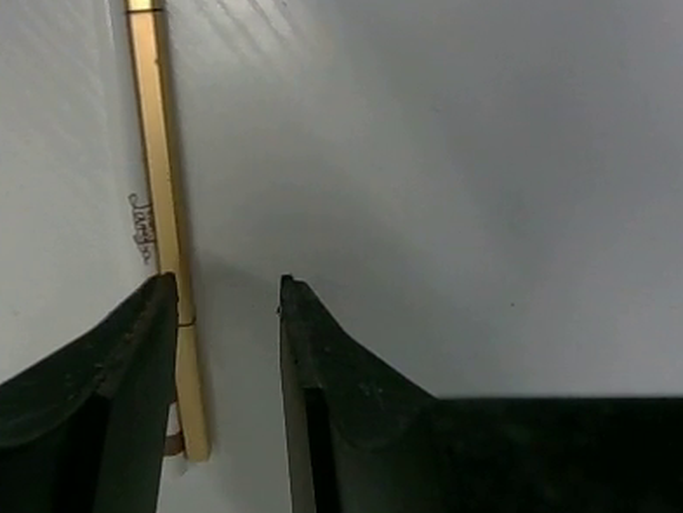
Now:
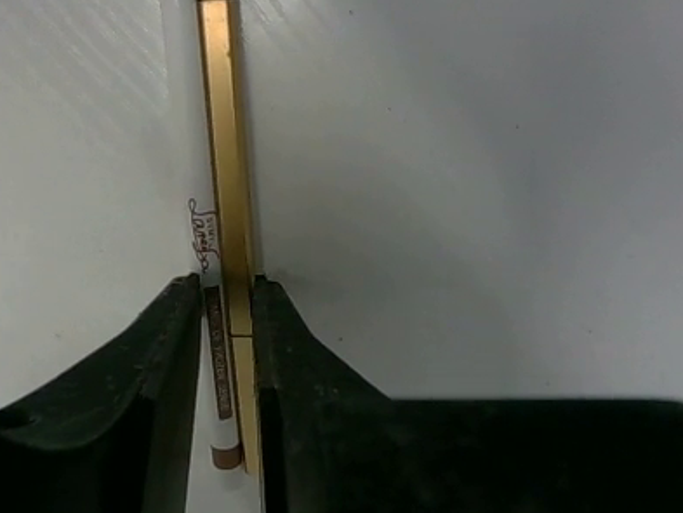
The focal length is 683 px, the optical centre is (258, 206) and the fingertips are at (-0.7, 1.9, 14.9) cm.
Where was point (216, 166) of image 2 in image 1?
[148, 163]
